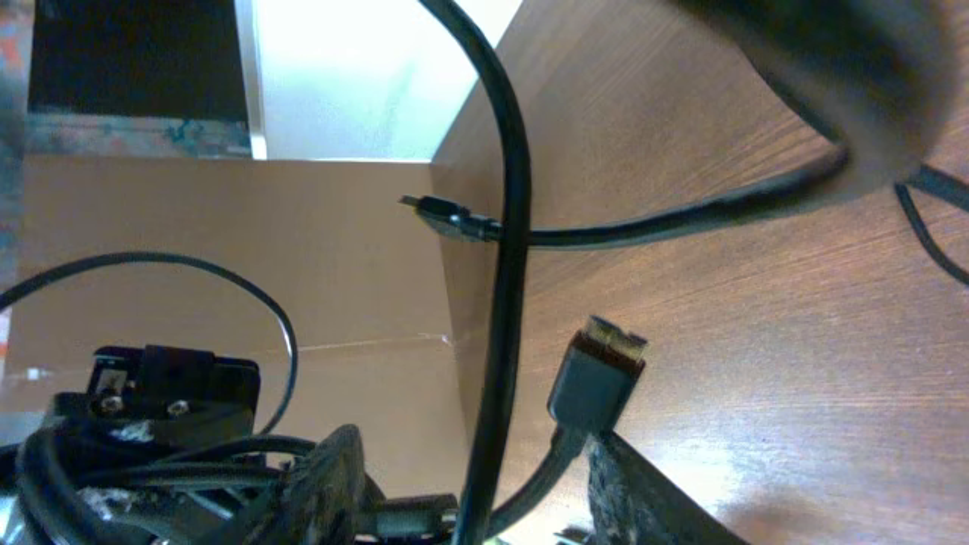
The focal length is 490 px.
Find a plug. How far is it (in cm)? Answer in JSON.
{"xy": [603, 364], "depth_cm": 10.0}
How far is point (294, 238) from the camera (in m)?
1.003
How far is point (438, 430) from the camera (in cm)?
99.0
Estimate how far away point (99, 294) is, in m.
0.860
